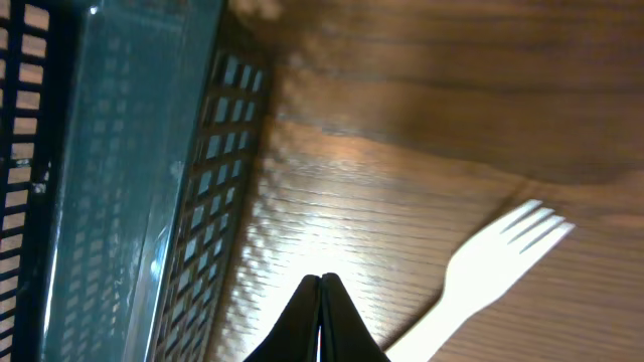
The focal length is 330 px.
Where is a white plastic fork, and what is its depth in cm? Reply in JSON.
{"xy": [506, 247], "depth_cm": 14.5}
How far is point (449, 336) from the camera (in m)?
0.157
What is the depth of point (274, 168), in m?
0.159
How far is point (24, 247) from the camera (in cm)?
17.7
